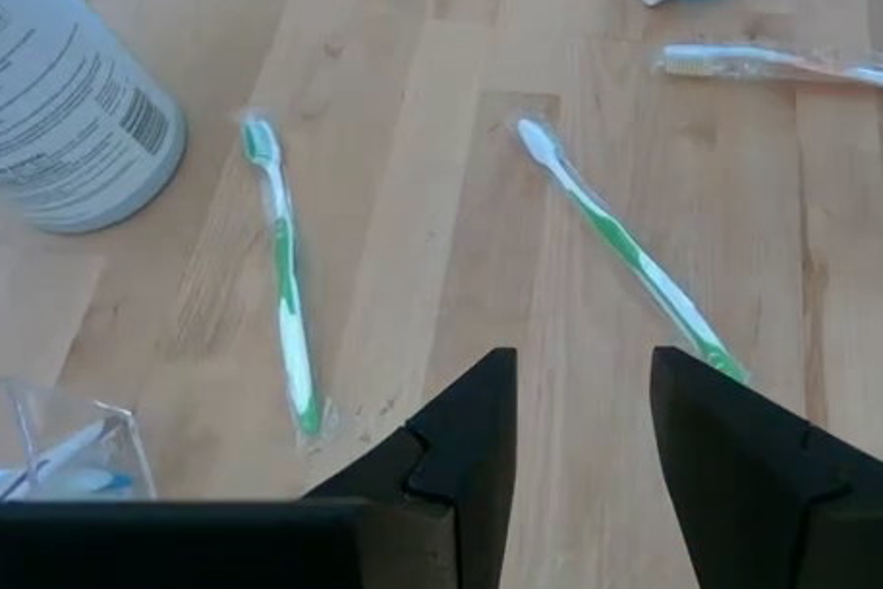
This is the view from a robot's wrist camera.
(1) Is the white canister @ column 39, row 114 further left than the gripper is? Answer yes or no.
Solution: Yes.
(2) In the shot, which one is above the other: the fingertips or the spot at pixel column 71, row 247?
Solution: The spot at pixel column 71, row 247.
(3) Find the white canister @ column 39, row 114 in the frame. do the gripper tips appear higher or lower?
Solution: Lower.
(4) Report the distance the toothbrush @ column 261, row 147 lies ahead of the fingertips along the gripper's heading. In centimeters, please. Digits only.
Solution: 25.5
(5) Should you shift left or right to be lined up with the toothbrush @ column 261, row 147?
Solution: left
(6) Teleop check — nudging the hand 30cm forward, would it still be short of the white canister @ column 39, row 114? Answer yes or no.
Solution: No.
